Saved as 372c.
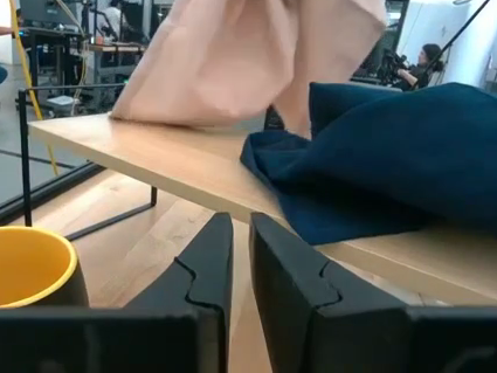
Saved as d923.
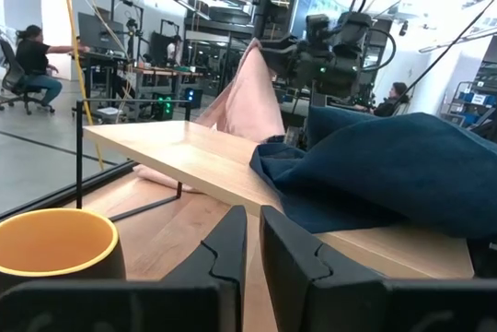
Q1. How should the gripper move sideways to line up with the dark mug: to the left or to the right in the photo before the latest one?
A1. left

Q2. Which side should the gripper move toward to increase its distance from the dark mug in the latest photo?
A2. right

